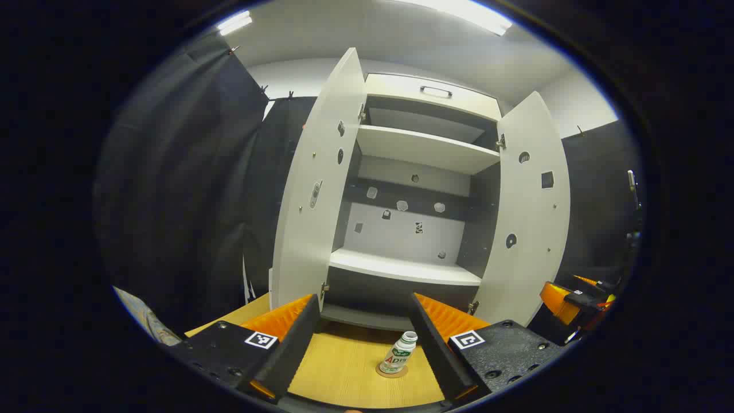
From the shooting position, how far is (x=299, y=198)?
26.6 cm

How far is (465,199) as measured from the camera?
0.724 meters

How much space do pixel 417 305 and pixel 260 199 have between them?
3.440 feet

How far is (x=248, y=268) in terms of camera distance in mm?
896

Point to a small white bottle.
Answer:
[397, 358]

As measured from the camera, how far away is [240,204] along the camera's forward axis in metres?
0.881

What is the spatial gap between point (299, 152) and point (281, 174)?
2.649ft

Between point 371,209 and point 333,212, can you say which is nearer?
point 333,212

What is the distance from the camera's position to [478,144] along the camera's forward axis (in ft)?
2.055

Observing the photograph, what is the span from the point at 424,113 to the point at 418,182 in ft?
1.070

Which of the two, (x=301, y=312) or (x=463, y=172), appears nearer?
(x=301, y=312)

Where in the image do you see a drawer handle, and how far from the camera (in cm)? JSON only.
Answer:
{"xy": [436, 90], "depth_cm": 49.1}

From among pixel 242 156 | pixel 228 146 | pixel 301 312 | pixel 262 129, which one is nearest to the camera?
pixel 301 312

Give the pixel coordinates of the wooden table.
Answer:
[344,373]

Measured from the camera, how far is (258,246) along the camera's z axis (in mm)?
912

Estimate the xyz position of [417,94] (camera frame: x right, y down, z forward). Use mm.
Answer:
(173, -447, 496)

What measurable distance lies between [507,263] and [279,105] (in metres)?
1.557

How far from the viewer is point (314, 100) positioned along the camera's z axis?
1.029 meters

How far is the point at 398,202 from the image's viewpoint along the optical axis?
748mm

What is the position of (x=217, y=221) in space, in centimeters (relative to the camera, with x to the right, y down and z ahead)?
(-76.3, 6.9, 70.9)

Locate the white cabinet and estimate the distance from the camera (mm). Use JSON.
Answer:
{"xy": [413, 172], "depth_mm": 753}
